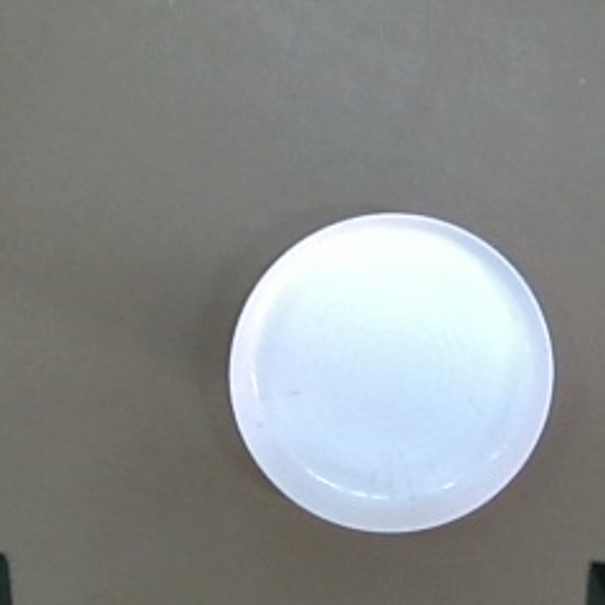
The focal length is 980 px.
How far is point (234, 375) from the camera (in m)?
0.56
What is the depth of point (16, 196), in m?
0.57
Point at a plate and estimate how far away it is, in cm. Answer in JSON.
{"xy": [393, 350], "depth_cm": 57.0}
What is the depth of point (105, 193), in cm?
56.9
